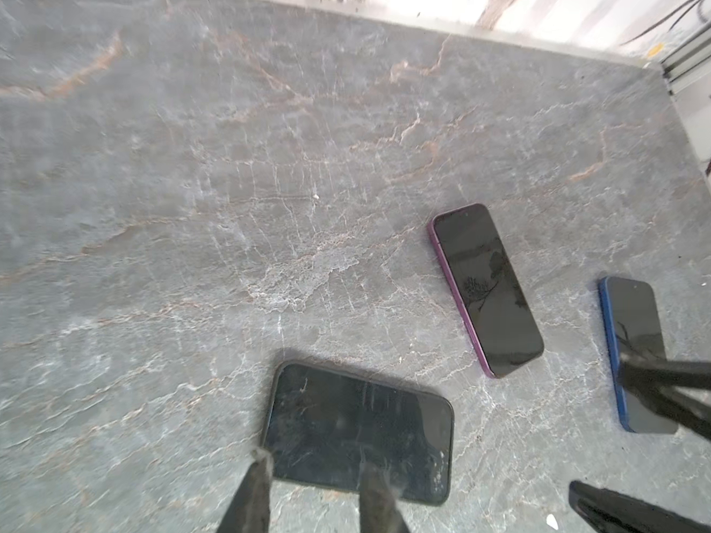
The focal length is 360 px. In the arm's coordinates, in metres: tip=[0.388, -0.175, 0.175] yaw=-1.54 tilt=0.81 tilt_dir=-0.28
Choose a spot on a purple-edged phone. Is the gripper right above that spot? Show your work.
Purple-edged phone: pixel (502, 328)
Going straight down, the gripper lands at: (235, 427)
Gap right in the image ≈ 0.230 m
Gap up in the image ≈ 0.071 m
Image right, in the arm's axes = (cos(yaw), sin(yaw)) = (cos(-1.54), sin(-1.54)) = (0.031, -1.000)
Image up, in the arm's axes = (-sin(yaw), cos(yaw)) = (1.000, 0.031)
Move = gap right × image right + gap up × image up = 0.230 × (0.031, -1.000) + 0.071 × (1.000, 0.031) = (0.078, -0.228) m
Target = tip + move = (0.388, -0.175) + (0.078, -0.228) = (0.466, -0.403) m
Distance to move = √(0.078² + (-0.228)²) = 0.241 m
Lined up (within 0.02 m)? 0.241 ≥ 0.02, so no
